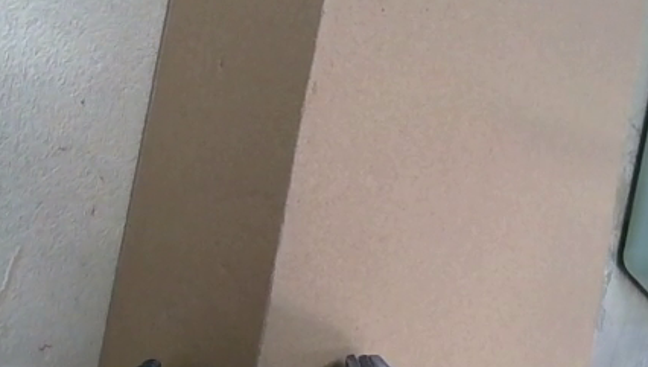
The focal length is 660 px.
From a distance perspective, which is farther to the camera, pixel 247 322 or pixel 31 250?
pixel 31 250

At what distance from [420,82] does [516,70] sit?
0.048 metres

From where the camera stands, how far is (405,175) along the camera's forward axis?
162 mm

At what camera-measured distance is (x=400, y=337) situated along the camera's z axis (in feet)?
0.530

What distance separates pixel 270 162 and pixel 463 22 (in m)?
0.072

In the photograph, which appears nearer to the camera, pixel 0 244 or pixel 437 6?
pixel 0 244

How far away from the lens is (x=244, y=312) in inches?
5.27

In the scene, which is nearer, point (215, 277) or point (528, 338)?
point (215, 277)

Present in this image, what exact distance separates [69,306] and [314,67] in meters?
0.086

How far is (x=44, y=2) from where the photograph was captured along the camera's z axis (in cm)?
15.7

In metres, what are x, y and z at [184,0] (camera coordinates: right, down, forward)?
(-0.037, -0.047, 0.176)

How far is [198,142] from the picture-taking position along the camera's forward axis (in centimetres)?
15.8

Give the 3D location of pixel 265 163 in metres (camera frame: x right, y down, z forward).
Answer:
(-0.013, -0.004, 0.141)

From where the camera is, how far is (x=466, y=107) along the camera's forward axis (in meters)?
0.181

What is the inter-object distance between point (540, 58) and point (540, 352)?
0.096m

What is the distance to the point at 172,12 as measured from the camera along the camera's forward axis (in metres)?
0.179

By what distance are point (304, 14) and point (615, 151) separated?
0.534 ft

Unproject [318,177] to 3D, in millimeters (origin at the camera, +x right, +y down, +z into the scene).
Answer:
(-1, -1, 141)

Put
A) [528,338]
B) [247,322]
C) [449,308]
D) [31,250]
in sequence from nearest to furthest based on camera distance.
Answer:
[247,322]
[31,250]
[449,308]
[528,338]

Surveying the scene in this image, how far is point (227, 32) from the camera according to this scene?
0.160 meters

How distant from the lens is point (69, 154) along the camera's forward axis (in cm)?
16.1

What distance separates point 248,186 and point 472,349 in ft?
0.288

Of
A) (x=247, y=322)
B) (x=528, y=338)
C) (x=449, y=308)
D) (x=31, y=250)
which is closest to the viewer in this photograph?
(x=247, y=322)
